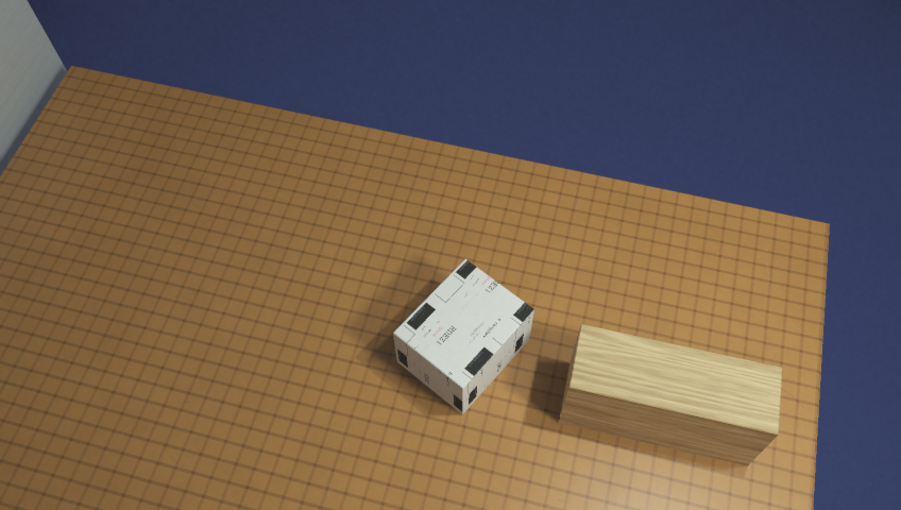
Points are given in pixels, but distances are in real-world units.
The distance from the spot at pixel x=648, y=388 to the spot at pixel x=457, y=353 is 15.0 centimeters.
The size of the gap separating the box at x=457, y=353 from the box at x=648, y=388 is 4.1 centimeters.
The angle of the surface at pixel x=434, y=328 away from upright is 90°.
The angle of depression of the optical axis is 60°.
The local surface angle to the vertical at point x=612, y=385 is 90°.
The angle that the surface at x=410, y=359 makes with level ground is 90°.
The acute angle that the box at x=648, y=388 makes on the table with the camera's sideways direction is 14°.
